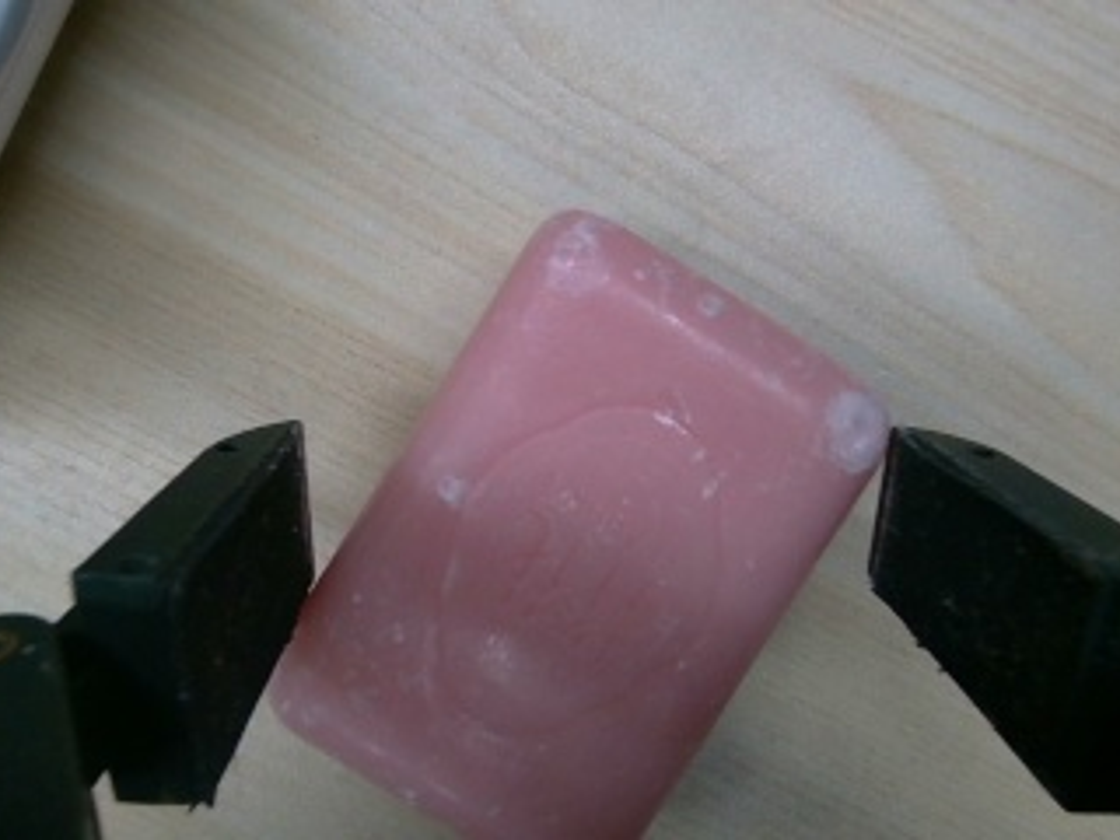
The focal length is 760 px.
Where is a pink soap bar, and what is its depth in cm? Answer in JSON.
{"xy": [589, 537], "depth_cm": 9.2}
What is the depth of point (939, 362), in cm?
12.1
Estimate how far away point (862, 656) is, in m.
0.123
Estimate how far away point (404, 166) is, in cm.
12.0
